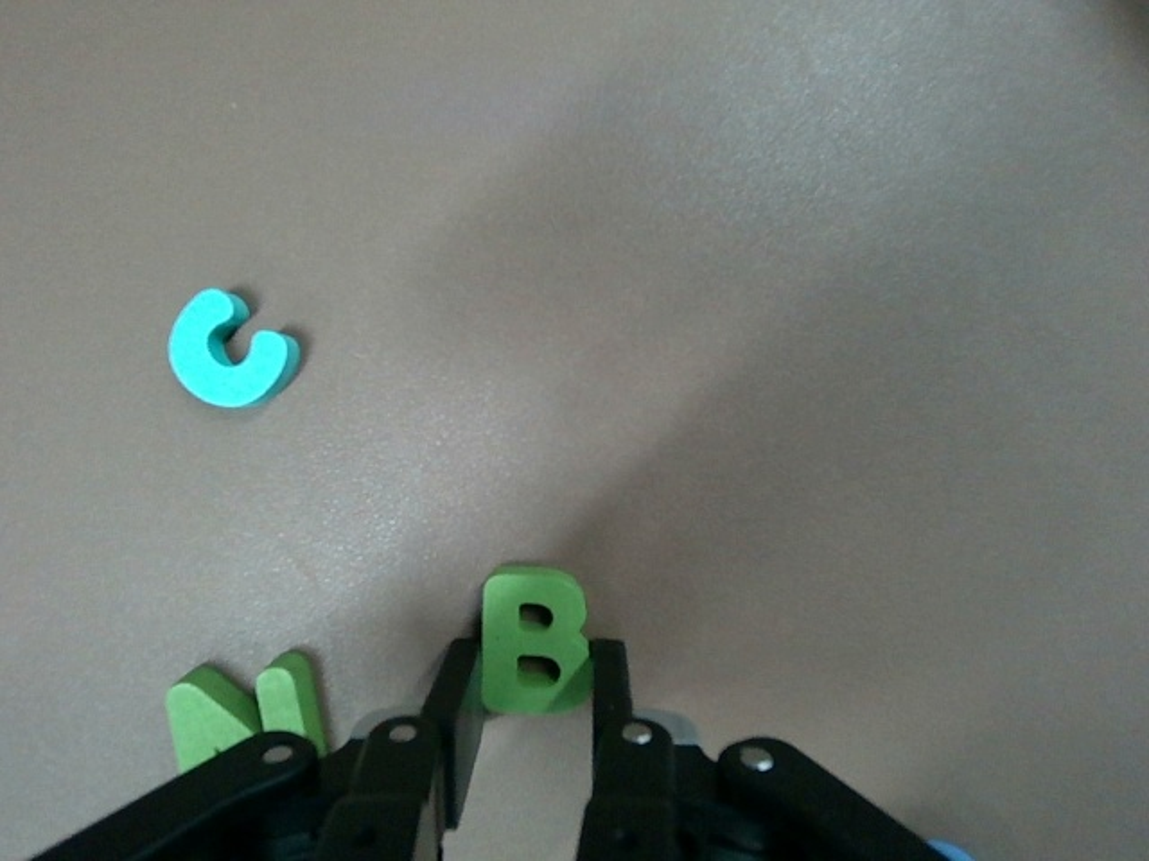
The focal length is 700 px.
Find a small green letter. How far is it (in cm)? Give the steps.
Pixel: (535, 650)
Edge pixels: (536, 567), (536, 713)
Size in pixels = 713 - 567 = 146 px
Real size ~ 3.2 cm
Depth = focal length * real size / size in pixels = 700 * 3.2 / 146 = 15.3 cm
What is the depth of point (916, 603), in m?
0.16
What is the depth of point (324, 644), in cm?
15.8
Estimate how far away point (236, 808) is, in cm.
9.8
